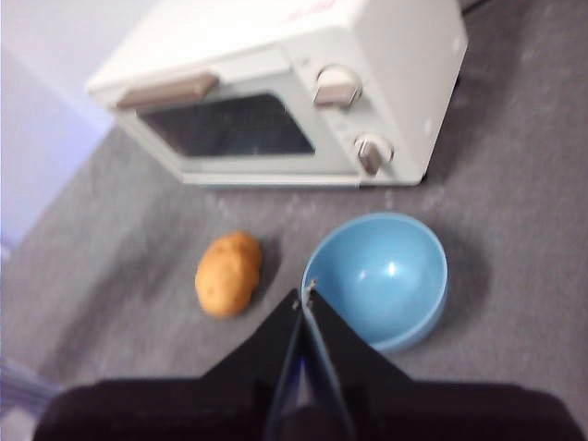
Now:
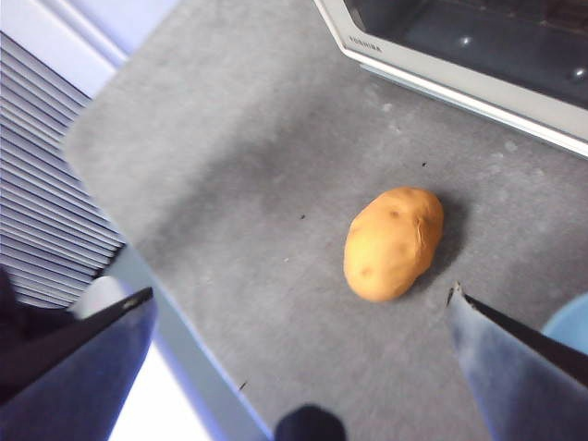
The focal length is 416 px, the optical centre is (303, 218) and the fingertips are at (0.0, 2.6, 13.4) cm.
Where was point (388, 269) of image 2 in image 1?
[223, 283]
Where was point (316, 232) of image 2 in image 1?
[184, 297]
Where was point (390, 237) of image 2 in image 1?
[219, 263]
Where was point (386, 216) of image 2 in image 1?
[216, 253]
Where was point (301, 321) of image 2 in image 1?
[182, 361]
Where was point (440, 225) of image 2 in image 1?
[257, 252]
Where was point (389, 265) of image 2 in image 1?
[223, 280]
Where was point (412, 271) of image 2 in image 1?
[242, 282]
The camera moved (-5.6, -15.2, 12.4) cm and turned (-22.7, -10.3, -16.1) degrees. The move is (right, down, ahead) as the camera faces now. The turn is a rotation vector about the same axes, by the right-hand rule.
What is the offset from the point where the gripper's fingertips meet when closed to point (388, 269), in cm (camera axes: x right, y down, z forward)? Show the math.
Match in image 1: (223, 283)
Lens distortion: small
With the camera's turn undone = (223, 283) rotated by (22.7, 10.3, 16.1) degrees = (306, 103)
Parallax in y = 103 − 269 = -166 px
Pixels from centre = 103 − 218 = -115 px
Depth = (focal length × move down − pixels from centre × move ahead) ÷ parallax = (416 × (-15.2) − (-115) × 12.4) ÷ (-166) = (-6323.2 − (-1426)) ÷ (-166) = -4897.2 ÷ (-166) = 29.5 cm
Right of the camera = (x − centre x) × depth ÷ focal length = (388 − 303) × 29.5 ÷ 416 = 6.0 cm
Down from the camera = (y − centre y) × depth ÷ focal length = (269 − 218) × 29.5 ÷ 416 = 3.6 cm
Offset = (right, down, depth) − fingertips = (6.0, 3.6, 29.5) − (0.0, 2.6, 13.4) = (6.0, 1.0, 16.1) cm
Between the fingers? no
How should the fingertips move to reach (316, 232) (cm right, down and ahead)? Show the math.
Match in image 1: (184, 297)
Lens distortion: small
With the camera's turn undone = (184, 297) rotated by (22.7, 10.3, 16.1) degrees = (267, 106)
Parallax in y = 106 − 232 = -126 px
Pixels from centre = 106 − 218 = -112 px
Depth = (focal length × move down − pixels from centre × move ahead) ÷ parallax = (416 × (-15.2) − (-112) × 12.4) ÷ (-126) = (-6323.2 − (-1388.8)) ÷ (-126) = -4934.4 ÷ (-126) = 39.2 cm
Right of the camera = (x − centre x) × depth ÷ focal length = (316 − 303) × 39.2 ÷ 416 = 1.2 cm
Down from the camera = (y − centre y) × depth ÷ focal length = (232 − 218) × 39.2 ÷ 416 = 1.3 cm
Offset = (right, down, depth) − fingertips = (1.2, 1.3, 39.2) − (0.0, 2.6, 13.4) = (1.2, -1.3, 25.8) cm
Between the fingers? no
